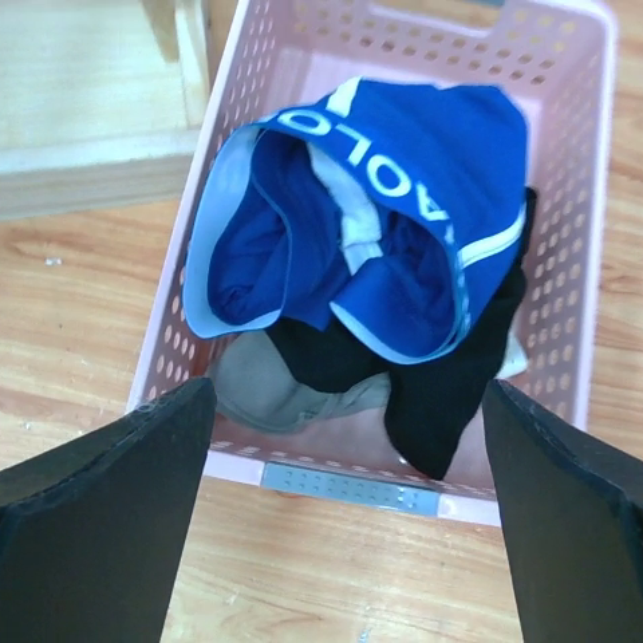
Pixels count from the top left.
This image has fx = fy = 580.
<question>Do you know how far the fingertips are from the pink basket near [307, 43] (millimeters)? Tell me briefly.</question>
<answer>The gap between the jaw tips and the pink basket near [307, 43] is about 317 mm.</answer>
